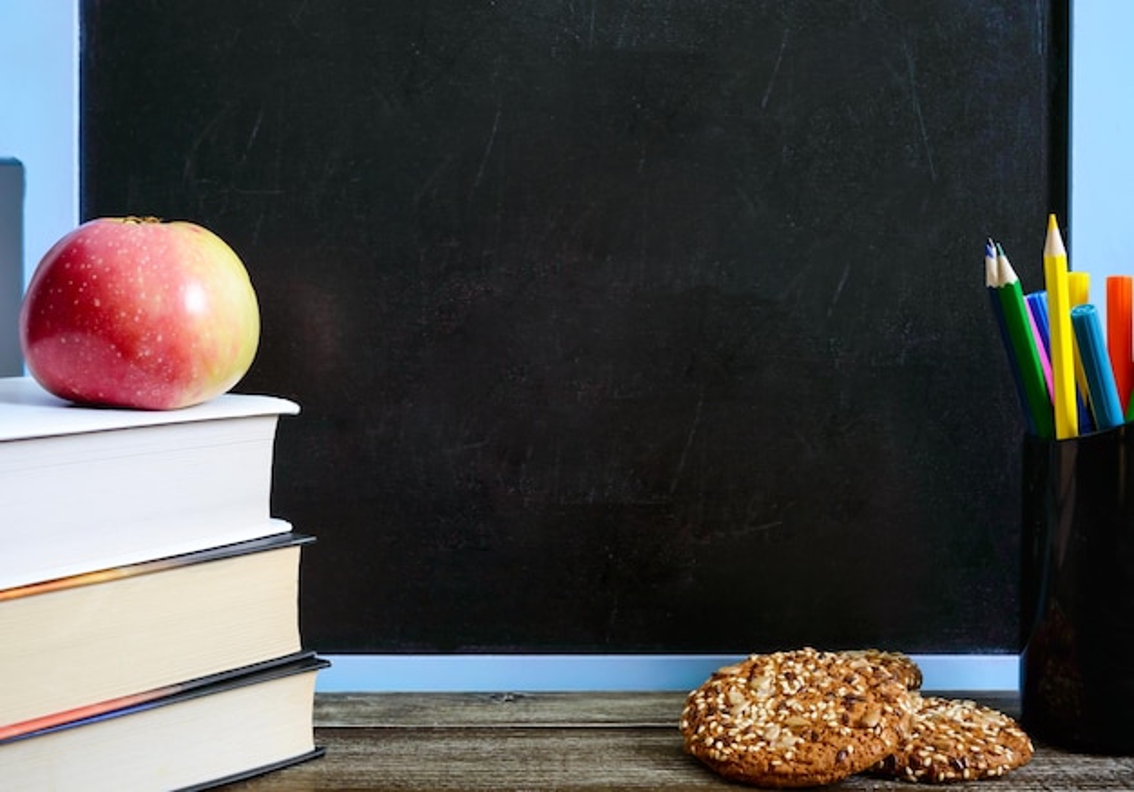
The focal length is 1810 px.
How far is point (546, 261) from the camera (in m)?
0.687
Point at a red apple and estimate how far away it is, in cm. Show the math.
Position in the image: (140, 316)
Edge pixels: (20, 318), (258, 312)
Span in the image = sqrt((258 - 20)^2 + (318 - 312)^2) = 238 px
True span: about 7.7 cm
Distance = focal length * true span / span in the image = 1810 * 7.7 / 238 = 58.6 cm
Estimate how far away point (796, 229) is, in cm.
68.8
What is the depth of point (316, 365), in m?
0.689
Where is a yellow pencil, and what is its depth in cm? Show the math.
Position in the image: (1060, 332)
Edge pixels: (1053, 214), (1067, 435)
Span in the image = sqrt((1067 - 1053)^2 + (435 - 214)^2) = 221 px
True span: about 7.5 cm
Distance = focal length * true span / span in the image = 1810 * 7.5 / 221 = 61.4 cm
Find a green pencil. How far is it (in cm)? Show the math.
Position in the image: (1024, 347)
Edge pixels: (999, 251), (1047, 435)
Span in the image = sqrt((1047 - 999)^2 + (435 - 251)^2) = 190 px
True span: about 6.5 cm
Distance = focal length * true span / span in the image = 1810 * 6.5 / 190 = 61.9 cm
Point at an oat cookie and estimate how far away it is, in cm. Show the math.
Position in the image: (957, 743)
Edge pixels: (874, 769), (1028, 738)
Span in the image = sqrt((1028 - 874)^2 + (769 - 738)^2) = 157 px
True span: about 5.1 cm
Distance = focal length * true span / span in the image = 1810 * 5.1 / 157 = 58.8 cm
